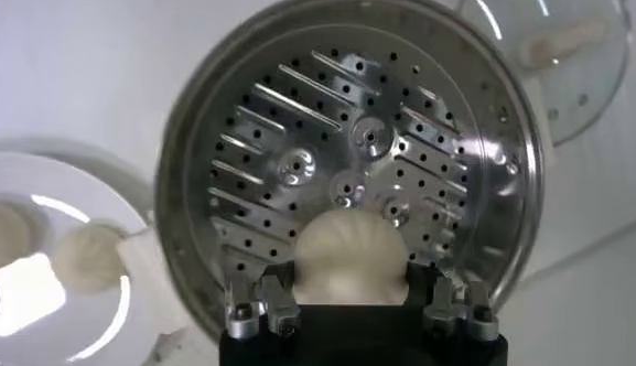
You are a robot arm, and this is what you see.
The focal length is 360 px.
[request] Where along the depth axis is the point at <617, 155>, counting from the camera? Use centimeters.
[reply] Approx. 52.2 cm
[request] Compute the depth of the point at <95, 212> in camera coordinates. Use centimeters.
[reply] Approx. 41.9 cm
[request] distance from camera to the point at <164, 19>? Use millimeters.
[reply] Approx. 406 mm
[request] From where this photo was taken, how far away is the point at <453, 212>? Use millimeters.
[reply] Approx. 320 mm
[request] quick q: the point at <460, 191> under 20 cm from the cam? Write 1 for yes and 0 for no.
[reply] 0
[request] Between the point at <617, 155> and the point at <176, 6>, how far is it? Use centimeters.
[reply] Approx. 64.0 cm
